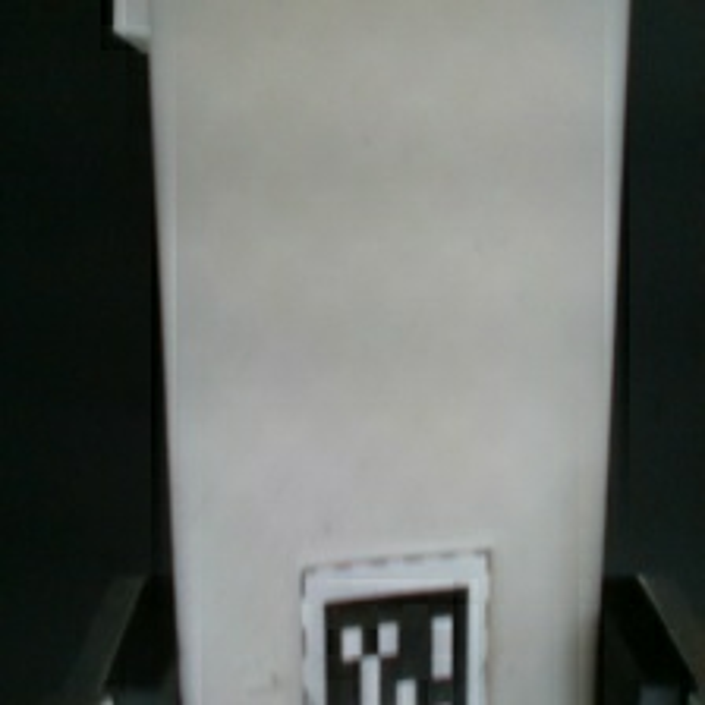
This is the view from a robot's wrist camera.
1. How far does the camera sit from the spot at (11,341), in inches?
8.2 inches
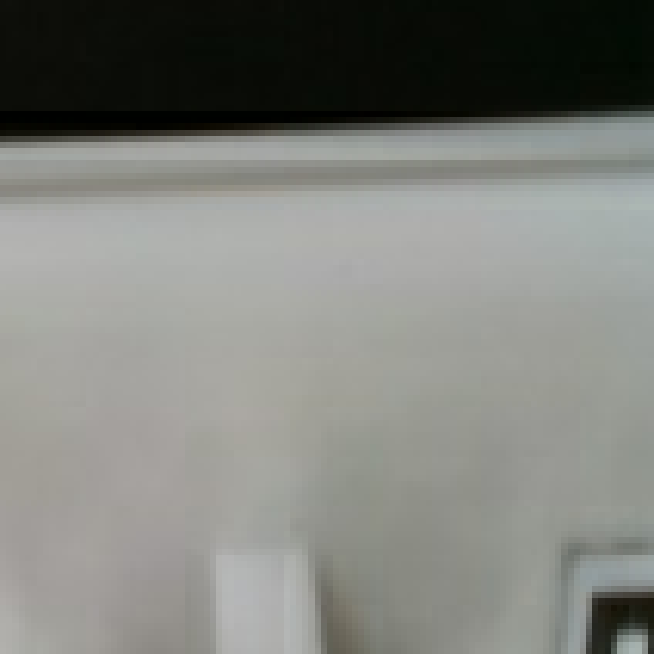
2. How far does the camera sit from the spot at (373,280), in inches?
2.8 inches
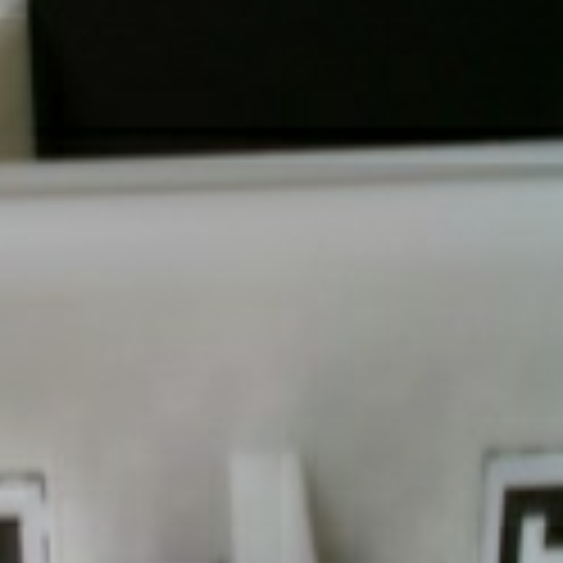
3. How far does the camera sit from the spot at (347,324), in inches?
2.9 inches
